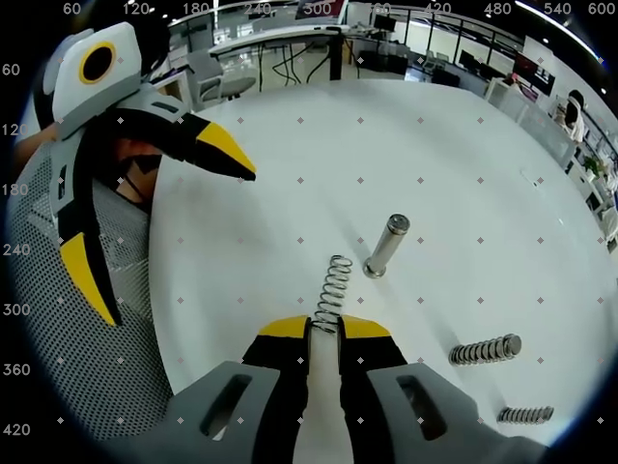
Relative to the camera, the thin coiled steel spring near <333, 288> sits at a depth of 13.5 centimetres.
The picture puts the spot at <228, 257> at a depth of 14.8 centimetres.
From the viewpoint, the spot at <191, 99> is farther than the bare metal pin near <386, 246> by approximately 125.8 centimetres.
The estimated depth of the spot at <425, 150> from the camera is 23.7 centimetres.
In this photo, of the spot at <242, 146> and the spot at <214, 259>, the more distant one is the spot at <242, 146>.
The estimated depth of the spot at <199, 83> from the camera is 133.8 centimetres.
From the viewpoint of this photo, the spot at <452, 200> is 18.4 centimetres away.
